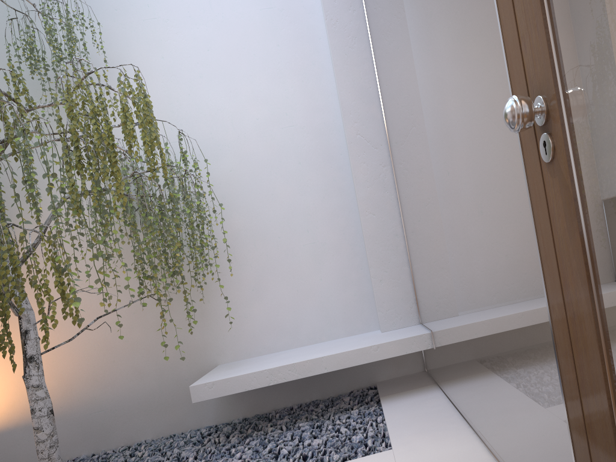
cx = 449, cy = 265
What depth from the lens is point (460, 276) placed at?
2.09m

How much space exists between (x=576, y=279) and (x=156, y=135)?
2.42 meters

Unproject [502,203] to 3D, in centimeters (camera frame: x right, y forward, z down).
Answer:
(14, 139, -17)

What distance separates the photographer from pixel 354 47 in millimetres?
3642

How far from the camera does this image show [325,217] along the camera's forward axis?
3.77 metres

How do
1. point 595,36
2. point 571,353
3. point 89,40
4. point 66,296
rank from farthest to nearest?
point 89,40
point 66,296
point 571,353
point 595,36

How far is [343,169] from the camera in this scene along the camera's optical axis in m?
3.80

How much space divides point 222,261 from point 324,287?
29.1 inches

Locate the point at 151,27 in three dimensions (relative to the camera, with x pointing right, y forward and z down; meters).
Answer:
(-2.13, 3.56, -1.67)

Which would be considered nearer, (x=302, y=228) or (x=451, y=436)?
(x=451, y=436)

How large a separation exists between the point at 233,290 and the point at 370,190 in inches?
47.8

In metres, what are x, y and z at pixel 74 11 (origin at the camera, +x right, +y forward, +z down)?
(-2.60, 3.46, -1.74)

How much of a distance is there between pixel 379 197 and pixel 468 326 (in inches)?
72.3

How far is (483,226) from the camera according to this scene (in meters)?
1.62

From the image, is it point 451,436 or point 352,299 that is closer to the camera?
point 451,436

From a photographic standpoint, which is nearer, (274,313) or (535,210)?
(535,210)

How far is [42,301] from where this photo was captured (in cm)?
219

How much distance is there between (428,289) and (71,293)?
175 centimetres

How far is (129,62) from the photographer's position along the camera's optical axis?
3.52 m

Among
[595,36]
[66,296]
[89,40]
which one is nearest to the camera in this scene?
[595,36]

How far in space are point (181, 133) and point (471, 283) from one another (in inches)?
96.7

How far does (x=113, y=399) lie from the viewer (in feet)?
11.4

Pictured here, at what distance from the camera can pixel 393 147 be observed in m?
3.48
